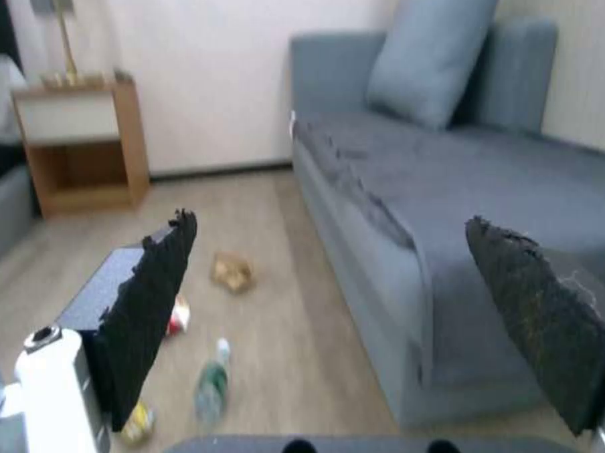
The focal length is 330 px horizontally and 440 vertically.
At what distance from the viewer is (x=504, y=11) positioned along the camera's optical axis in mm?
1302

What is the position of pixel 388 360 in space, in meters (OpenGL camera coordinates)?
(0.177, -0.208, -0.669)

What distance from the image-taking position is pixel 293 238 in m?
1.308

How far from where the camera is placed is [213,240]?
1.309m

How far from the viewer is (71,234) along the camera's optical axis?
1363 mm

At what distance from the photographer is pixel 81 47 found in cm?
161.7

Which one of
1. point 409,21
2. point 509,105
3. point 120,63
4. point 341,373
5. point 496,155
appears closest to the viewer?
point 341,373

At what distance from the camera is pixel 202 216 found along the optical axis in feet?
4.900

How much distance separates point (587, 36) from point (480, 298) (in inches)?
36.42

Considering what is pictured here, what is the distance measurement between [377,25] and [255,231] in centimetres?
117.9

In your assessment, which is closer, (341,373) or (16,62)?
(341,373)

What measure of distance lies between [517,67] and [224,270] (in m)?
1.126

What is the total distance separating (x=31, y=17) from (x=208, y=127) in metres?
0.878

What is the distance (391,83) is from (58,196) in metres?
1.561

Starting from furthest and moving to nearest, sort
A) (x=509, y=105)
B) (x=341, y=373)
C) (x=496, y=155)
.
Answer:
1. (x=509, y=105)
2. (x=496, y=155)
3. (x=341, y=373)

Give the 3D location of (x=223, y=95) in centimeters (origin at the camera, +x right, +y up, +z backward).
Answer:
(-43.6, 54.8, -180.3)

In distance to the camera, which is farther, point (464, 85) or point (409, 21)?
point (409, 21)

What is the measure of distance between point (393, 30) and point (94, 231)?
59.66 inches

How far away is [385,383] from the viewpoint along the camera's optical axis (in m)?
0.699

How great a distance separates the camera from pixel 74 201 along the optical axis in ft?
4.919

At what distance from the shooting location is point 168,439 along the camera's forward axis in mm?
651

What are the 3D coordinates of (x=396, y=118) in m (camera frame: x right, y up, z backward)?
(0.398, 0.343, -1.370)

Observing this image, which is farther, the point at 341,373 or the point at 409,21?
the point at 409,21
